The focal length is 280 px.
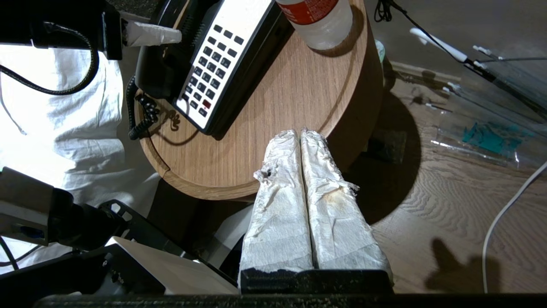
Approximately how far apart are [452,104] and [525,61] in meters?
0.142

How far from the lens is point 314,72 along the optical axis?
1.129ft

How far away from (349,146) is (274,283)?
0.338m

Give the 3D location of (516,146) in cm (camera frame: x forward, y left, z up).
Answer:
(56.5, -50.4, 1.8)

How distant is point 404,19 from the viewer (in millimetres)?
576

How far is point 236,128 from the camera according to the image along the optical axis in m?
0.388

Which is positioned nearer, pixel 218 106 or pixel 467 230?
pixel 218 106

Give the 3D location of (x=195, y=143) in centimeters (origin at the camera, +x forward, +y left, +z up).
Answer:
(42.0, 12.1, 1.7)

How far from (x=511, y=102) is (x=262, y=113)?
1.634 feet

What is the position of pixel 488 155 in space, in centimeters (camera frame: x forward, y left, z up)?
(63.8, -50.3, -0.1)

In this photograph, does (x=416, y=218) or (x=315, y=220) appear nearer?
(x=315, y=220)

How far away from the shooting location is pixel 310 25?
0.289 metres

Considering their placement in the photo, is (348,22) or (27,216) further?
(27,216)

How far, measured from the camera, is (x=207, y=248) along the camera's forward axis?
78.3 centimetres

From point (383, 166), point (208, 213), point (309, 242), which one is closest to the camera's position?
point (309, 242)

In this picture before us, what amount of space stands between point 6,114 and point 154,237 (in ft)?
1.310

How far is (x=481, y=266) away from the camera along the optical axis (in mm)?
694

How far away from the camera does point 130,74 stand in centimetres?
60.1

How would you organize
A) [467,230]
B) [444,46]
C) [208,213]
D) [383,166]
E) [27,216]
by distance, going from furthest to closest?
[208,213], [383,166], [467,230], [444,46], [27,216]

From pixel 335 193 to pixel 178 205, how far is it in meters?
0.925

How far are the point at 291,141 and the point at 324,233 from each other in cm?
4.5

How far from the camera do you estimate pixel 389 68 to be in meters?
0.858

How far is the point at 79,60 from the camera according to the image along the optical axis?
55.2 centimetres
